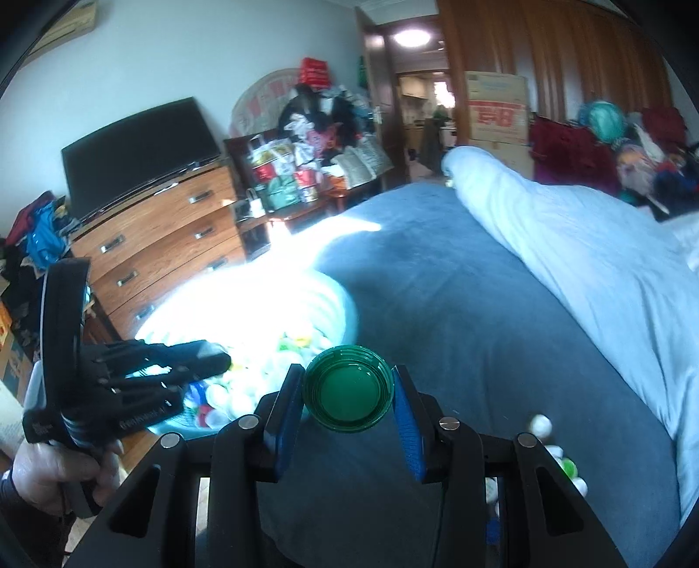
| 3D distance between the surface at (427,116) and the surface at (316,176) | 276.4 centimeters |
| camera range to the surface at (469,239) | 70.6 centimeters |
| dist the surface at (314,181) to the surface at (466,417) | 150.7 centimeters |
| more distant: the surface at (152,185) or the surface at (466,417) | The surface at (152,185) |
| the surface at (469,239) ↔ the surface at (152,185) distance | 127.1 centimeters |
